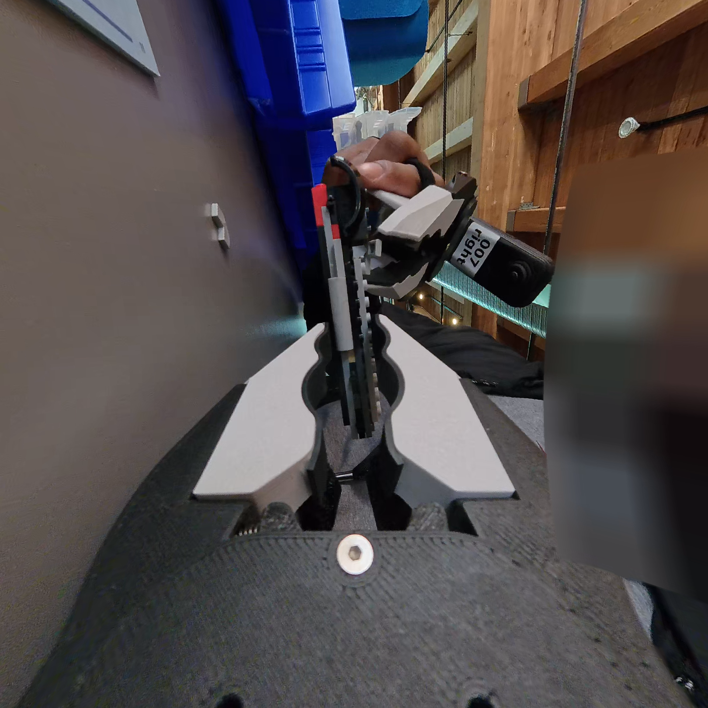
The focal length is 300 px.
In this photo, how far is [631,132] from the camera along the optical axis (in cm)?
237.4

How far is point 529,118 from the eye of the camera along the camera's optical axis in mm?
3267

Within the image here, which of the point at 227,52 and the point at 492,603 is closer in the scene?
the point at 492,603

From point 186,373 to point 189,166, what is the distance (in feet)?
0.313

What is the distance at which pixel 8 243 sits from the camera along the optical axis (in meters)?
0.051

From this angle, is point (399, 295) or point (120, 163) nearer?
point (120, 163)

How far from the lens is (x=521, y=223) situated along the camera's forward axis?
341.7 cm

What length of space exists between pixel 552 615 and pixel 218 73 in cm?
30.5

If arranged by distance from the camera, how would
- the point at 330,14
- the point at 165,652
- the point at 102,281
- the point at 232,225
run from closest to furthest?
the point at 165,652
the point at 102,281
the point at 232,225
the point at 330,14

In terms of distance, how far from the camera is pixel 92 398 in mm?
63

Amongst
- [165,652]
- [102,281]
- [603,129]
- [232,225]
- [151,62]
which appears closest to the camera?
[165,652]

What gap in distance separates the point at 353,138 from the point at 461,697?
190.7 cm

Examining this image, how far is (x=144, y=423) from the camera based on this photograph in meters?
0.079

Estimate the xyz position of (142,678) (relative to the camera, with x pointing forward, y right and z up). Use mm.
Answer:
(38, -27, -42)

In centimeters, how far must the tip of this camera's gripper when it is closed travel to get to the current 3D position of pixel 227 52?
26.3

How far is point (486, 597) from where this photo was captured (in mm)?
45

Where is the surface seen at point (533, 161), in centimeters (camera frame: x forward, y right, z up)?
(344.7, 208.2, 223.2)

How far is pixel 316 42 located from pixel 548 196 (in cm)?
412.6

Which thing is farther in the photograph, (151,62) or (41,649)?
(151,62)

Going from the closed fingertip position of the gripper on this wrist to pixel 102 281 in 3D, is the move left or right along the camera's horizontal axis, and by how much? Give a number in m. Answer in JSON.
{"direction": "left", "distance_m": 0.060}

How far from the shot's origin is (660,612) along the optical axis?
0.162 metres

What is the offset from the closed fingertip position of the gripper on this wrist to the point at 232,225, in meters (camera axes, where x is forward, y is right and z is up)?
(0.031, -0.075, 0.063)

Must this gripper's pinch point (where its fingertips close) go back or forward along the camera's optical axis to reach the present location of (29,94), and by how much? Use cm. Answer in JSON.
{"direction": "back", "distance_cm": 9.4}

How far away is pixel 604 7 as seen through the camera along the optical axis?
2474 millimetres

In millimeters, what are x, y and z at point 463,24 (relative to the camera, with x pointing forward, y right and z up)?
(3971, 1462, 4405)

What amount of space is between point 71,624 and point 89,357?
0.047m

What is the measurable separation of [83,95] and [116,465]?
0.295 feet
